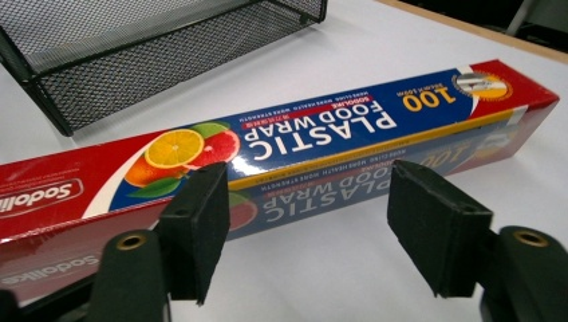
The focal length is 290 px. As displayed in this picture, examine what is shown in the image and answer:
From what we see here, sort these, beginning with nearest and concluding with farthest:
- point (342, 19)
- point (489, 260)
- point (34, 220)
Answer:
1. point (489, 260)
2. point (34, 220)
3. point (342, 19)

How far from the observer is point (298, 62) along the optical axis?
1.041 feet

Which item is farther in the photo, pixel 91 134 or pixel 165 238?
pixel 91 134

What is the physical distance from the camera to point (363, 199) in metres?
0.20

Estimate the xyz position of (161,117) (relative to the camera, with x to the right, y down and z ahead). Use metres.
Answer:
(-0.109, -0.038, 0.258)

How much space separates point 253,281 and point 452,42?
1.168 feet

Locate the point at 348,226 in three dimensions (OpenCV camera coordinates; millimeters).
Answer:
(43, 43, 191)

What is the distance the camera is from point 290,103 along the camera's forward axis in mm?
181

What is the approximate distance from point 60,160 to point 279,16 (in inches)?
9.91

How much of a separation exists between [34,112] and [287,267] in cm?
27.0

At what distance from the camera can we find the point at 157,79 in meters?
0.26

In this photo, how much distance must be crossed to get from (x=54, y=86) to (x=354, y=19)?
0.34m

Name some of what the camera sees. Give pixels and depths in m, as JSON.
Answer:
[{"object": "box", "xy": [322, 134], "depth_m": 0.165}]

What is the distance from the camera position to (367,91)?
0.618ft

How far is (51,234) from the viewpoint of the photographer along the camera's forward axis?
12.9 centimetres

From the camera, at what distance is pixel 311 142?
16.1 cm

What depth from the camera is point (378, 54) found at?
33.0 centimetres
